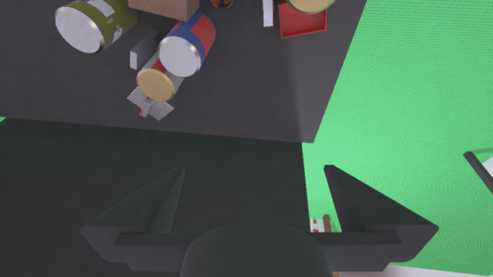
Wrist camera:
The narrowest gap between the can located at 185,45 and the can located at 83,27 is 8.0 centimetres.
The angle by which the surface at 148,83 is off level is 0°.
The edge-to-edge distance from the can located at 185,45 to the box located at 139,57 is 5.0 centimetres.
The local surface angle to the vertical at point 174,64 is 90°.
